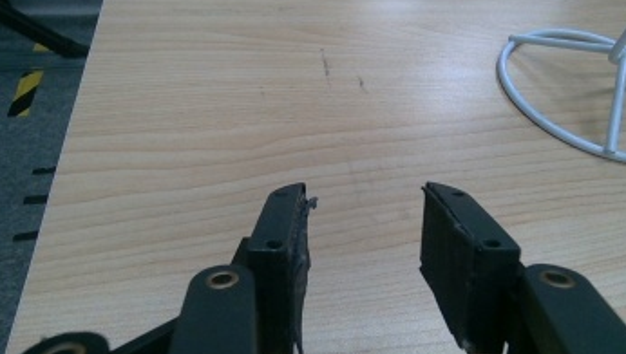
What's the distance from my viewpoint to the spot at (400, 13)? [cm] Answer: 31.2
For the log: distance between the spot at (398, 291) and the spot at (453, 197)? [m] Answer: 0.087
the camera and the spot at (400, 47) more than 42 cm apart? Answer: No
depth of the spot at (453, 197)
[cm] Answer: 9.4
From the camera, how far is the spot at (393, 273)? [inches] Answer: 6.8
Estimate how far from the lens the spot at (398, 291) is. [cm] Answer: 16.8
